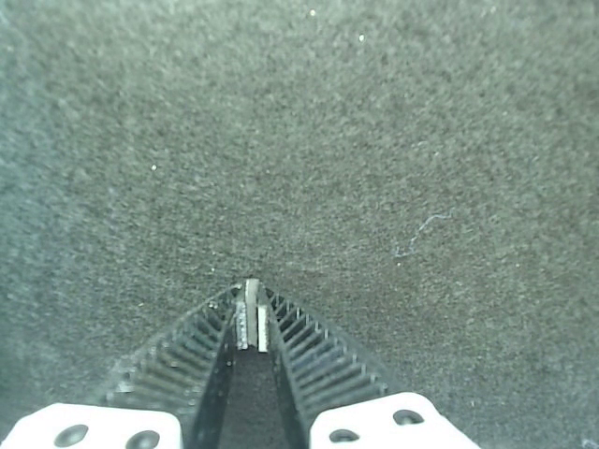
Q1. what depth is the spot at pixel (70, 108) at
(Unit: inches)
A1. 5.5

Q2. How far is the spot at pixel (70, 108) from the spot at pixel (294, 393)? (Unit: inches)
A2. 4.4

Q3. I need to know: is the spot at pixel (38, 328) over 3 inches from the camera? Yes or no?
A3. yes

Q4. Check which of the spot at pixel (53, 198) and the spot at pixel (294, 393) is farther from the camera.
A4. spot at pixel (53, 198)

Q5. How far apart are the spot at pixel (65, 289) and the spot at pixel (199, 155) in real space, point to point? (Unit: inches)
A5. 2.7

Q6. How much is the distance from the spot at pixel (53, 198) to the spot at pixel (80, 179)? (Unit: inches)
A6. 0.5

